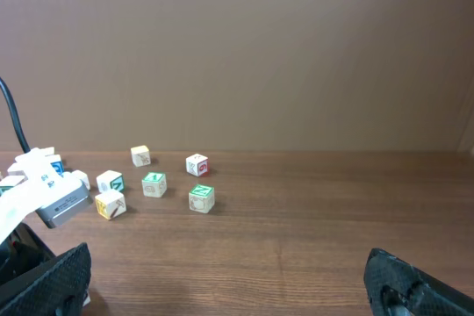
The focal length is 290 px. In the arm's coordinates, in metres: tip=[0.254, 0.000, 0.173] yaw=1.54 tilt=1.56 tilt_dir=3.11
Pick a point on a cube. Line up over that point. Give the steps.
Cube: pixel (202, 193)
Where the gripper would land: below the picture
Offset right in the picture ≈ -0.039 m
Offset up in the picture ≈ 0.290 m
Picture right, in the arm's axes = (cos(yaw), sin(yaw)) = (cos(1.54), sin(1.54)) = (0.031, 1.000)
Picture up, in the arm's axes = (-sin(yaw), cos(yaw)) = (-1.000, 0.031)
Move = offset right × picture right + offset up × picture up = -0.039 × (0.031, 1.000) + 0.290 × (-1.000, 0.031) = (-0.291, -0.030) m
New position = tip + move = (0.254, 0.000) + (-0.291, -0.030) = (-0.037, -0.030) m
Distance to move = √((-0.291)² + (-0.030)²) = 0.293 m
Lined up before the move (within 0.02 m)? 0.293 ≥ 0.02, so no
